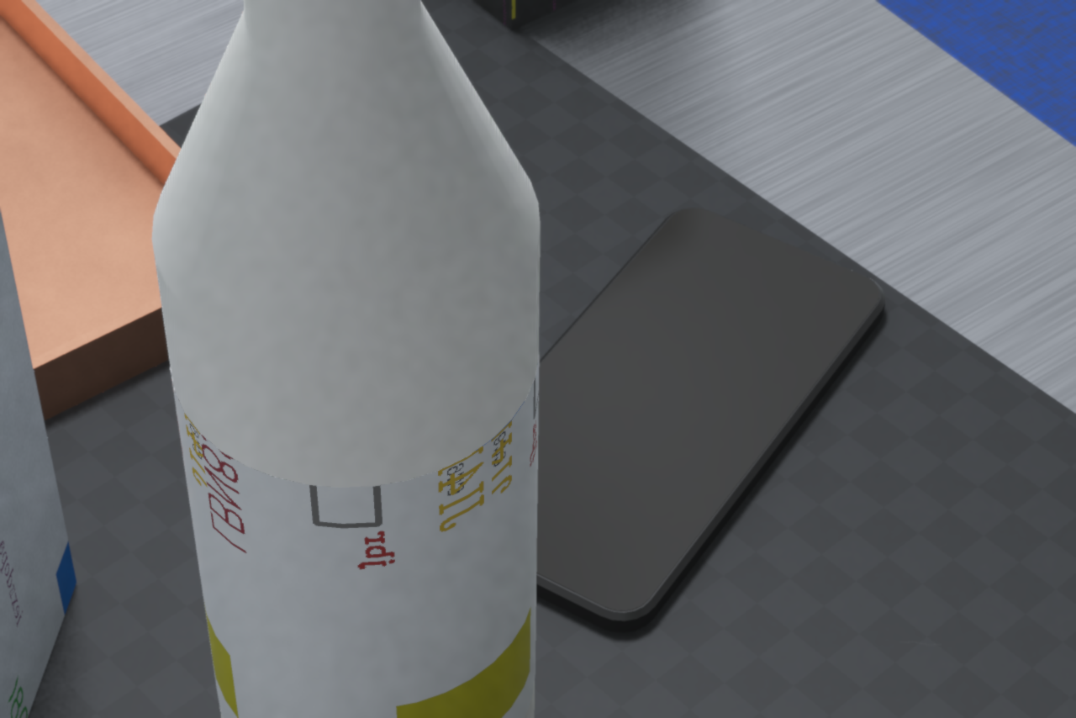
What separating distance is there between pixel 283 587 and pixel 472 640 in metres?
0.046

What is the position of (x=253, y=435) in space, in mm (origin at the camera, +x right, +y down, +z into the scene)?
(-55, 15, 468)

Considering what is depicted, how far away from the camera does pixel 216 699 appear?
620 millimetres

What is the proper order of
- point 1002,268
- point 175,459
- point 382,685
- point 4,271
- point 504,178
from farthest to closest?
1. point 1002,268
2. point 175,459
3. point 4,271
4. point 382,685
5. point 504,178

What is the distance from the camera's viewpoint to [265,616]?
50.9 centimetres

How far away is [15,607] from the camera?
59.4cm

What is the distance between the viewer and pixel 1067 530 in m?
0.662

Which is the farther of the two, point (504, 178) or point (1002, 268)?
point (1002, 268)

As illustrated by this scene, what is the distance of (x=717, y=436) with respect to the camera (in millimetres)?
674

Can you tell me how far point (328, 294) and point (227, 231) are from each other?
2.2 cm

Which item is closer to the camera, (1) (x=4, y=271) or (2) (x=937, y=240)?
(1) (x=4, y=271)

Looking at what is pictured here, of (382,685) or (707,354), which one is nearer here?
(382,685)

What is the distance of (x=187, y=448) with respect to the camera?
49.6 centimetres

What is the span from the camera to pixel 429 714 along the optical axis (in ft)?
1.740

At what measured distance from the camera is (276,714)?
534mm

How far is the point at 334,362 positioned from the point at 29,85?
0.375m

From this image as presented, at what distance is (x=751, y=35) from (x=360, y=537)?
0.378 m

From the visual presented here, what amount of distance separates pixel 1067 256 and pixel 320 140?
370mm

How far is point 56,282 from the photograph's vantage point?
72.3 centimetres

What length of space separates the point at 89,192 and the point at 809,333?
229 mm

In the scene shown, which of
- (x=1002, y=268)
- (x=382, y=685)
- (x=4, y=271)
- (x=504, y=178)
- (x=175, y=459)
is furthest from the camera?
(x=1002, y=268)

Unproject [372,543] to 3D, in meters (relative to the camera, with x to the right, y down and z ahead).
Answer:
(-0.033, 0.037, 0.484)

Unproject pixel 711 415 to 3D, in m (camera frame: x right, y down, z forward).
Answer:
(0.049, 0.016, 0.680)
